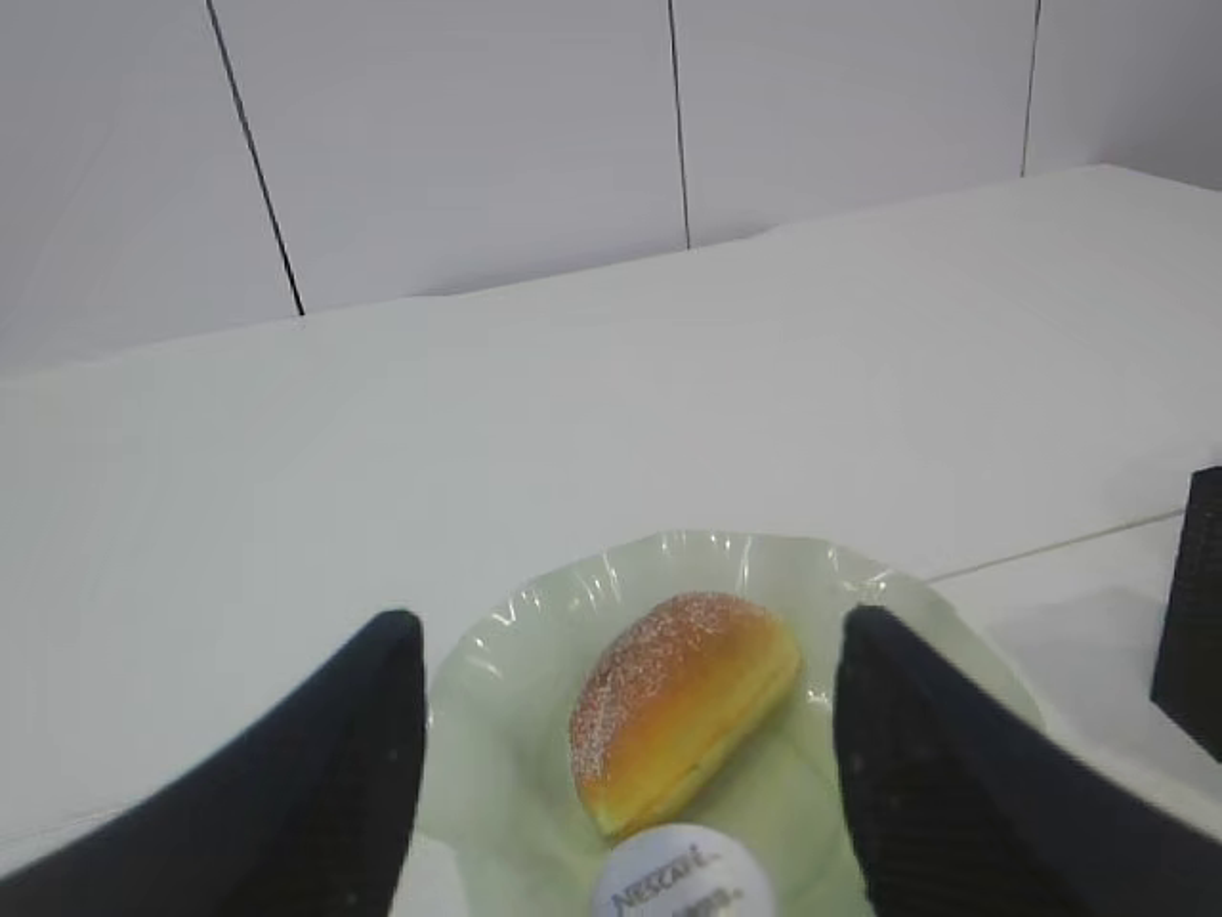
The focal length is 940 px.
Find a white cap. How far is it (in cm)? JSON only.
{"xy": [684, 879], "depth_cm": 15.4}
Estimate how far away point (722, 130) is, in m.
0.95
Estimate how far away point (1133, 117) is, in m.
1.05
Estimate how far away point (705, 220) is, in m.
0.99
